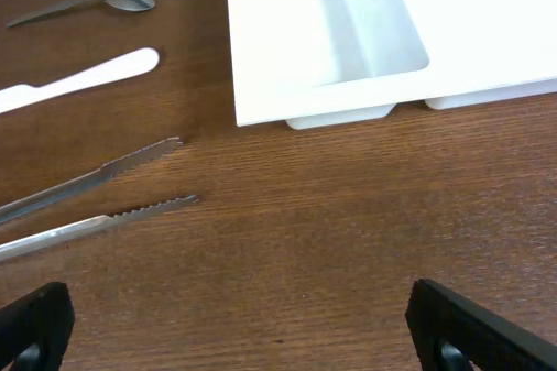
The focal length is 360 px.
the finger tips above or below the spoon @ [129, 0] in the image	below
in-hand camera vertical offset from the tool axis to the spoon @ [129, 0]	up: 72 mm
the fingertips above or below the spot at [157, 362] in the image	above
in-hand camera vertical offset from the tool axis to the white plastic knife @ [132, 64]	up: 30 mm
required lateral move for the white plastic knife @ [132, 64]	left
